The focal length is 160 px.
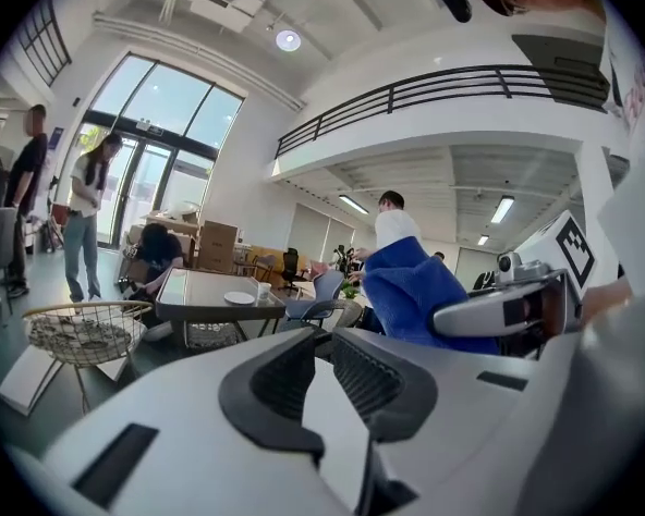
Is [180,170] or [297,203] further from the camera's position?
[297,203]

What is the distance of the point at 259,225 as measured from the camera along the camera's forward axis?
13.595 feet

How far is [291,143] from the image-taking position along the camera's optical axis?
3458 millimetres

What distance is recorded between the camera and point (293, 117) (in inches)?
153.06

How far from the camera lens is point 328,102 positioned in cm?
288.2

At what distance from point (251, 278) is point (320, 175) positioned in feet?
10.089

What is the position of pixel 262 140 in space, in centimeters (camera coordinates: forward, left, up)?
(359.3, 159.8, 305.4)

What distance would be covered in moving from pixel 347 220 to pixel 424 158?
14.369ft

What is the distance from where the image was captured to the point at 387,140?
1587mm

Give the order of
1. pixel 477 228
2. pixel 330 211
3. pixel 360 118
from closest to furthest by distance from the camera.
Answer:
pixel 360 118 < pixel 477 228 < pixel 330 211

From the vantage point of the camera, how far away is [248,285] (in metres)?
1.089

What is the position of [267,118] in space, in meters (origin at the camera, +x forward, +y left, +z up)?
(3.473, 1.506, 3.764)

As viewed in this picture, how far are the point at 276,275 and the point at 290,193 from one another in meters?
2.406

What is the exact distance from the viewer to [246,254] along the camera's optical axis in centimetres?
383.2

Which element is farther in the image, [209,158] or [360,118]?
[209,158]

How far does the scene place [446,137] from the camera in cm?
119.0

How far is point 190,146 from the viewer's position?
104.76 inches

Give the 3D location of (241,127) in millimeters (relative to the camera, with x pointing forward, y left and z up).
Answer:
(3162, 2032, 3208)

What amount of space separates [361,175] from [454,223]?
8.905 ft

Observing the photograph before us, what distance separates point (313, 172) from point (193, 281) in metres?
3.409

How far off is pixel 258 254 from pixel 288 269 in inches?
34.56

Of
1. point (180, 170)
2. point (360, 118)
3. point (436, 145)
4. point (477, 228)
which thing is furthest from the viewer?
point (477, 228)

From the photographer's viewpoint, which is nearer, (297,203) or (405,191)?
(405,191)
